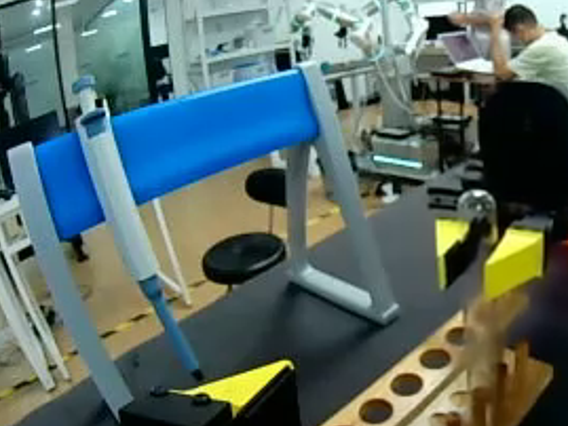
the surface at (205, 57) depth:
435.2 centimetres
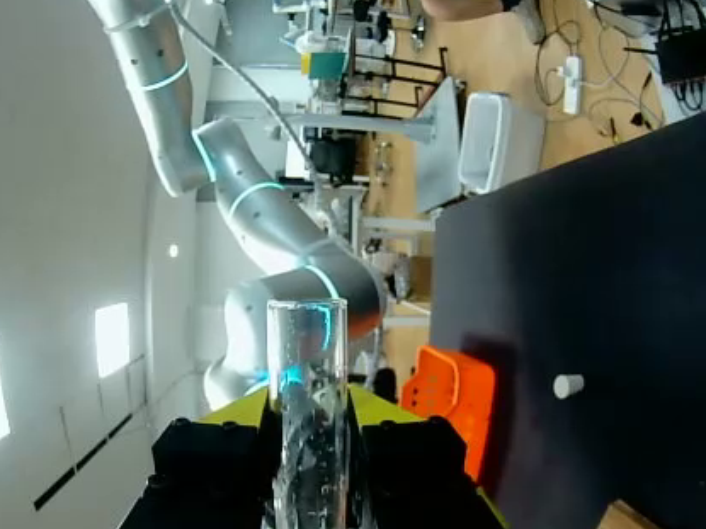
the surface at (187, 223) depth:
473.4 centimetres
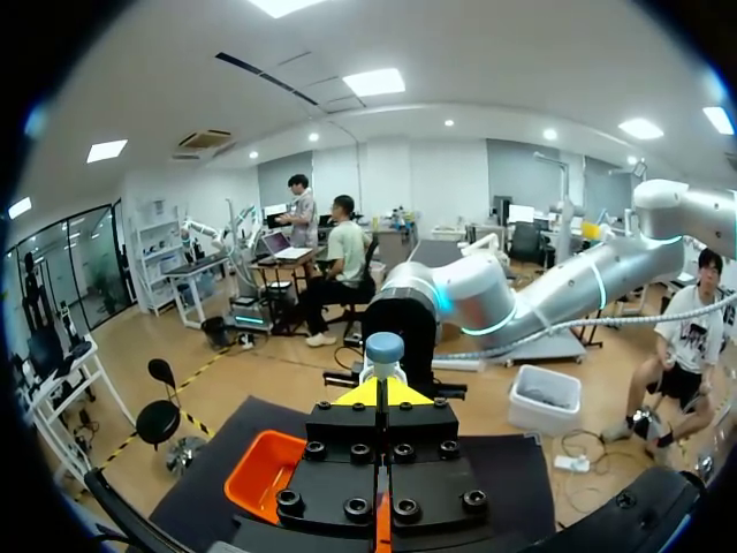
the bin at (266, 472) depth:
30.8 centimetres
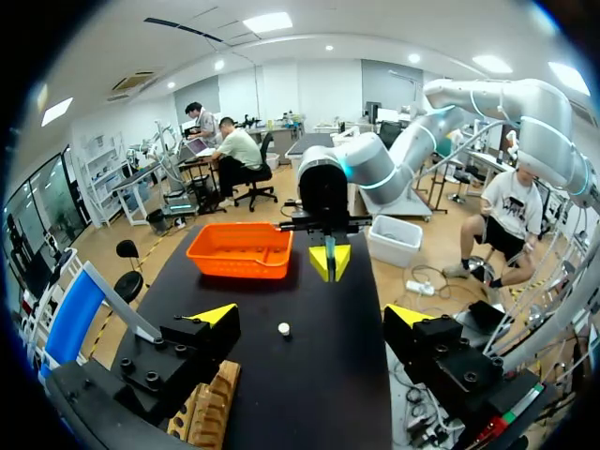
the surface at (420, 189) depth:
268.1 centimetres
